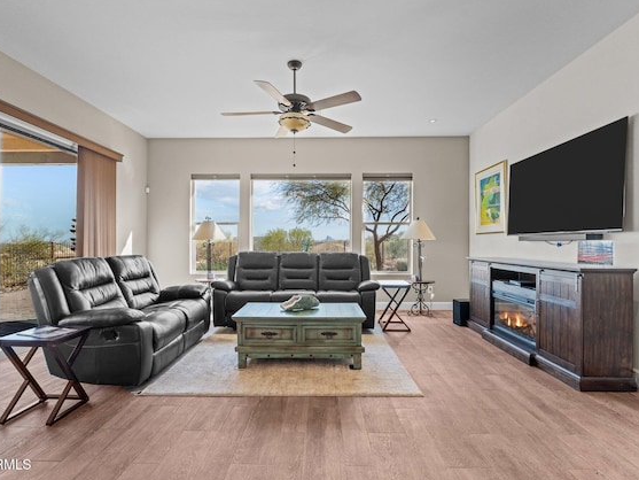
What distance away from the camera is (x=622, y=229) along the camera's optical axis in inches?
118

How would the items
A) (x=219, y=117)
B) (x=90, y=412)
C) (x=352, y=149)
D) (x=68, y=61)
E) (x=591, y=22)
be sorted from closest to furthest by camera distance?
(x=90, y=412) → (x=591, y=22) → (x=68, y=61) → (x=219, y=117) → (x=352, y=149)

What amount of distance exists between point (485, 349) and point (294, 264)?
8.63ft

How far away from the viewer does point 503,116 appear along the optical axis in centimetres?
508

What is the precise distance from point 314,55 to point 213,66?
39.8 inches

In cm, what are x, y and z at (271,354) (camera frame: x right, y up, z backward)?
(-42, -100, -332)

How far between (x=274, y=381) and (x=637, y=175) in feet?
10.6

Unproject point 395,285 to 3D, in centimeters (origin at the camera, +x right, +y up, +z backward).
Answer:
(97, -58, -490)

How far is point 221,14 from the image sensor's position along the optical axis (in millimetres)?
2883

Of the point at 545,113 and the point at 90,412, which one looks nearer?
the point at 90,412

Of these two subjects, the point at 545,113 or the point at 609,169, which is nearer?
the point at 609,169

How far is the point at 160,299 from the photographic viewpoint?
4.34 metres

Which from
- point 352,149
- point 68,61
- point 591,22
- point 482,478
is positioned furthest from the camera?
point 352,149

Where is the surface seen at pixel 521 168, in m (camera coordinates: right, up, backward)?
(2.34, 0.83, -4.42)

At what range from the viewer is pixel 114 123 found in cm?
529

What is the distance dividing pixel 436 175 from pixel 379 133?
118 centimetres

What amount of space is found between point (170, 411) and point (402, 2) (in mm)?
3260

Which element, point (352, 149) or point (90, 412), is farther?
point (352, 149)

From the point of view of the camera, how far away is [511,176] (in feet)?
15.4

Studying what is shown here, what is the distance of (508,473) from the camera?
1851mm

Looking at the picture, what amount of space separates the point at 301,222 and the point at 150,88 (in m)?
3.00

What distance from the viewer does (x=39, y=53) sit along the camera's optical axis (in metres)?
3.45

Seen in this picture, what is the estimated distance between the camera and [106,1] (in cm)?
272
